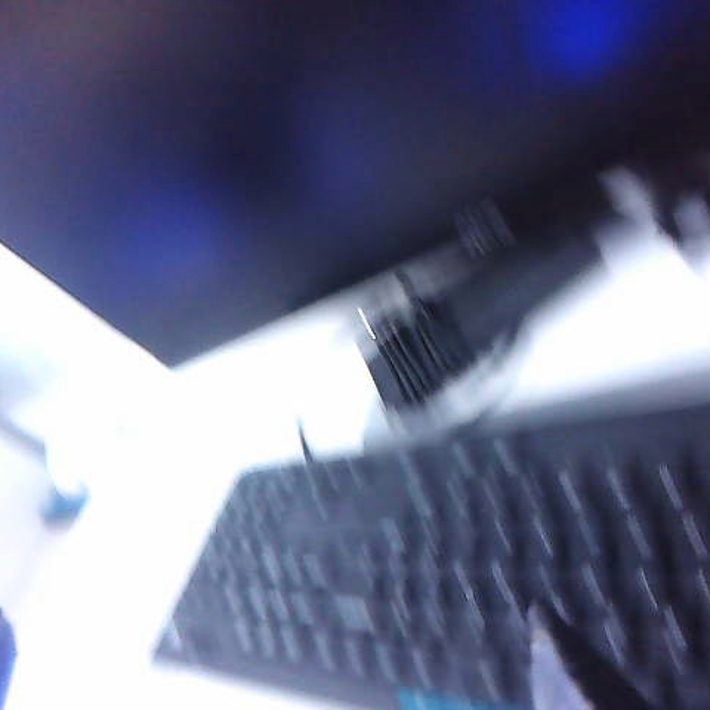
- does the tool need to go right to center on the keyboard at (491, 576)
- Yes.
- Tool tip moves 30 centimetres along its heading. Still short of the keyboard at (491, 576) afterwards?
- No.
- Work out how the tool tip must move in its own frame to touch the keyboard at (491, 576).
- Right 7.0 centimetres, down 14.0 centimetres, forward 12.6 centimetres.
